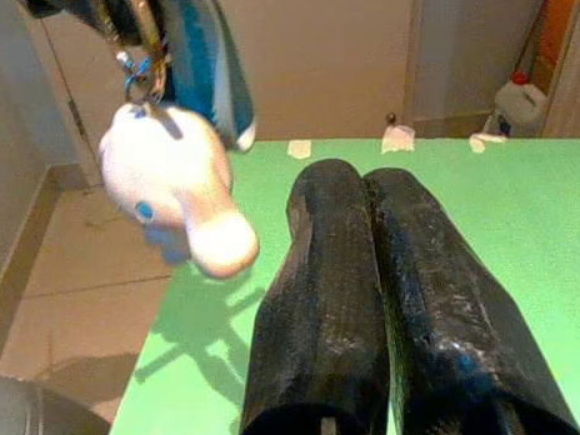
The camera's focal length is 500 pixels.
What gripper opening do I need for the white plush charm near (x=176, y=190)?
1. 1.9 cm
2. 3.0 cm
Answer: 2. 3.0 cm
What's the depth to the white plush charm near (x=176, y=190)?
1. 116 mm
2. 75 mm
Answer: 1. 116 mm
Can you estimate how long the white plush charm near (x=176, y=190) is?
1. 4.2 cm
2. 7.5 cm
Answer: 1. 4.2 cm
